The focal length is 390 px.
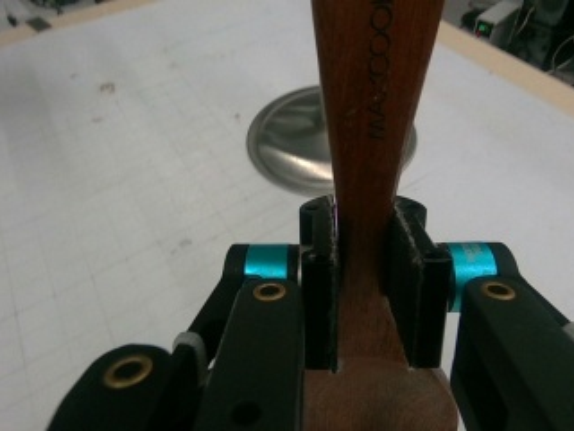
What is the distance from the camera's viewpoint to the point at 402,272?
0.267ft

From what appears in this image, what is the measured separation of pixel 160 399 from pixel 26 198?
1.130 ft

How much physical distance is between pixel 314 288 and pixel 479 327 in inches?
1.17

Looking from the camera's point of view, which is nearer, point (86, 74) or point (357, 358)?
point (357, 358)

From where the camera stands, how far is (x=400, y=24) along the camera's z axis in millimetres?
63

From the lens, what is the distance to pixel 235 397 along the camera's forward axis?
46 mm

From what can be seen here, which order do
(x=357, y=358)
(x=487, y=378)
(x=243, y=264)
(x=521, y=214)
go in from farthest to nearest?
(x=521, y=214) → (x=357, y=358) → (x=243, y=264) → (x=487, y=378)

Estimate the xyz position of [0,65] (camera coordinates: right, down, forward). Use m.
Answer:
(-0.331, -0.174, 0.479)

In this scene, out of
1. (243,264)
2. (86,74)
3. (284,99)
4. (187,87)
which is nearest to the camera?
(243,264)

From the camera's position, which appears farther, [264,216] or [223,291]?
[264,216]

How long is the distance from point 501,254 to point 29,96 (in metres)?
0.491

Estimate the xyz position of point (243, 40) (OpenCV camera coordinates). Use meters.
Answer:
(-0.052, -0.209, 0.470)

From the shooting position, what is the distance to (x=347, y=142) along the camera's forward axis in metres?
0.074

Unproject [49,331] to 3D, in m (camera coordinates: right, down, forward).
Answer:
(-0.147, 0.072, 0.253)

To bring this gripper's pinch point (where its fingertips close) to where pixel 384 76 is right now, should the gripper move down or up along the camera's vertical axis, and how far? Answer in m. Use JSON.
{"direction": "up", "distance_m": 0.031}

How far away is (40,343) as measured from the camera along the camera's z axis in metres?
0.248

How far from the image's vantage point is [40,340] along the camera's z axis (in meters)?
0.250

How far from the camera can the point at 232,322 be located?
61 mm

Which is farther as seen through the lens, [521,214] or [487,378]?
[521,214]

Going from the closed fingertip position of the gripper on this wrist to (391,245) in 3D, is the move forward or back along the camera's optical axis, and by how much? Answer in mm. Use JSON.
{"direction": "back", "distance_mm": 22}

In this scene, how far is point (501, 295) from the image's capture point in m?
0.063

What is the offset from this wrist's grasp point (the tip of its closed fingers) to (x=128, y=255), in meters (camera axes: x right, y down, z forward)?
(-0.129, 0.022, 0.172)

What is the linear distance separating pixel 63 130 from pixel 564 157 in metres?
0.448

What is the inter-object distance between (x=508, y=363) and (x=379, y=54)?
5.1cm

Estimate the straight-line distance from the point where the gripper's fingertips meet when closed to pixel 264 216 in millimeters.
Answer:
185

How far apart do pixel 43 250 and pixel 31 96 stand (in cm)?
22.3

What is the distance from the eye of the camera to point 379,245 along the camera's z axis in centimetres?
9.0
